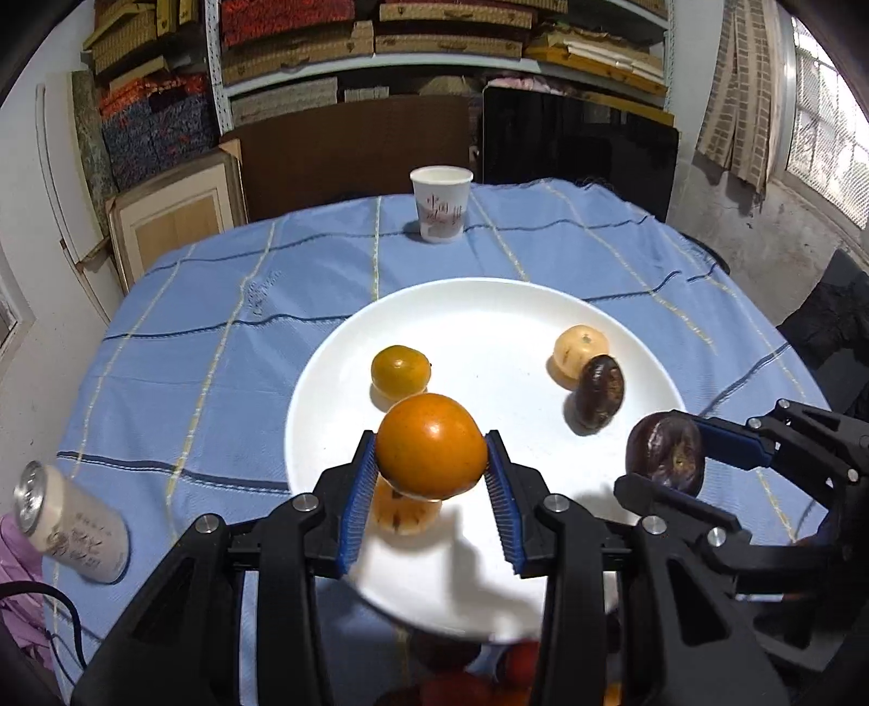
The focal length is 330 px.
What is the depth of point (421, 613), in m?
0.11
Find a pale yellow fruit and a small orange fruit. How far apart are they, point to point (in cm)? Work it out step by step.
Pale yellow fruit: at (580, 347), depth ~ 21.5 cm
Small orange fruit: at (401, 371), depth ~ 20.2 cm
Gap in the image plane ~ 12.3 cm
Depth gap = 21.5 - 20.2 = 1.3 cm
Distance = sqrt(gap in the image plane**2 + depth gap**2) = sqrt(12.3**2 + 1.3**2) = 12.4 cm
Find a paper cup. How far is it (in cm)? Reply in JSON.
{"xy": [441, 203], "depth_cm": 35.0}
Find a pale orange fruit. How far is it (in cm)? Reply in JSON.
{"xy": [405, 514], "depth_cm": 14.4}
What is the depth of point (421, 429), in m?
0.10
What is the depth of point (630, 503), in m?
0.10
